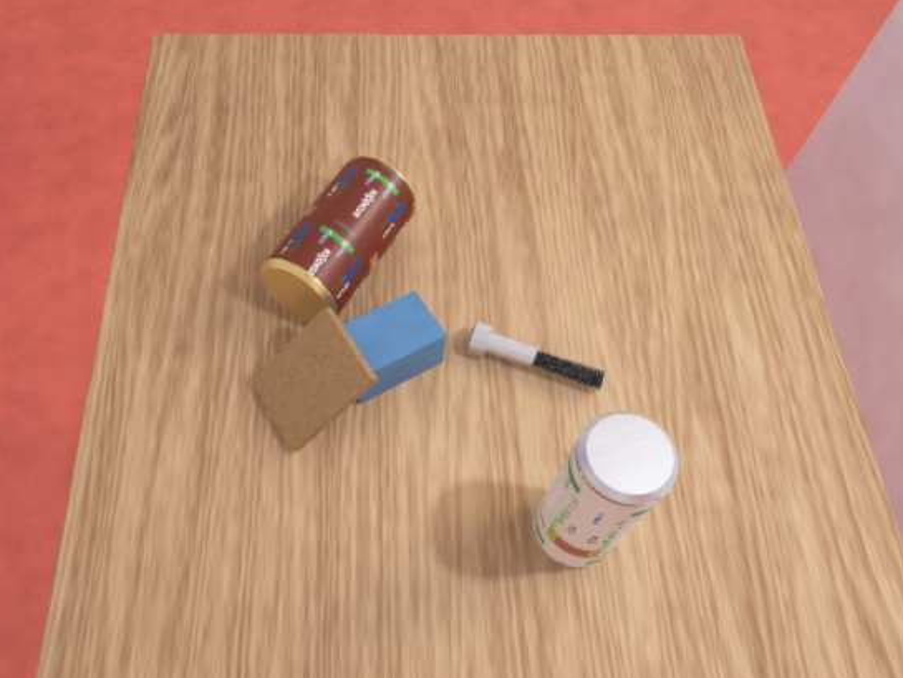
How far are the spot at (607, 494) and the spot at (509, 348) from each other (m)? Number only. 0.189
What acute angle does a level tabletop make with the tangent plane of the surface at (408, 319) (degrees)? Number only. 0
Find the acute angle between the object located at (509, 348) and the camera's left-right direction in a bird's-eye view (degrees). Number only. 19
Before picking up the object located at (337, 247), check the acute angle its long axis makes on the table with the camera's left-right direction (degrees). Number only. 61
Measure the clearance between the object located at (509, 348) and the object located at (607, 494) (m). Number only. 0.077
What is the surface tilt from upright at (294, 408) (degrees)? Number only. 54
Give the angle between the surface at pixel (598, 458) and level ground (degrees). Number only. 1
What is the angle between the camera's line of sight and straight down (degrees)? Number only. 31
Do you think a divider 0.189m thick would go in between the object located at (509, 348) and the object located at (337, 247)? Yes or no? No.
